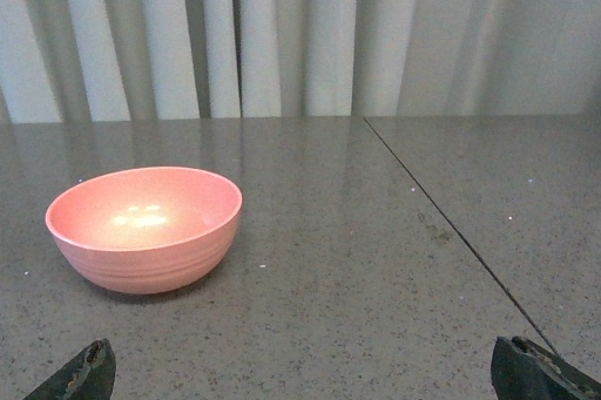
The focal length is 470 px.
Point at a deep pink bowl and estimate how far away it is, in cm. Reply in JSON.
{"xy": [147, 231], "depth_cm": 39.2}
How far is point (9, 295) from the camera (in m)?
0.327
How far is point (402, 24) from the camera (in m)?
0.668
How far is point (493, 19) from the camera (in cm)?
68.1
